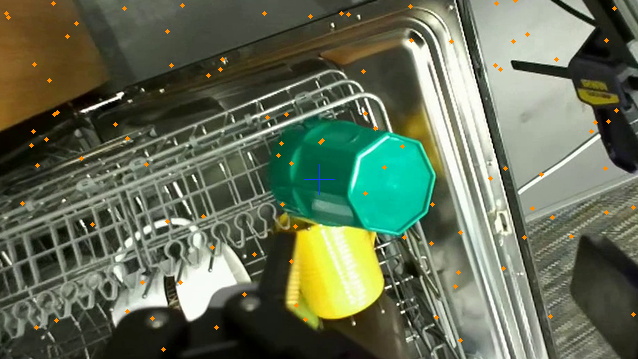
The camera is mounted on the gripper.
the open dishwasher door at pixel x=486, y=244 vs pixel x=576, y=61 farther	the open dishwasher door at pixel x=486, y=244
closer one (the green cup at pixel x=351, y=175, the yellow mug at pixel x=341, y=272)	the green cup
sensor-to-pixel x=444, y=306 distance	63.6 cm
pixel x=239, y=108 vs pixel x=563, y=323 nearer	pixel x=239, y=108
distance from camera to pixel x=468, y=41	54.9 cm
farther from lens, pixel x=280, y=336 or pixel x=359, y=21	pixel x=359, y=21
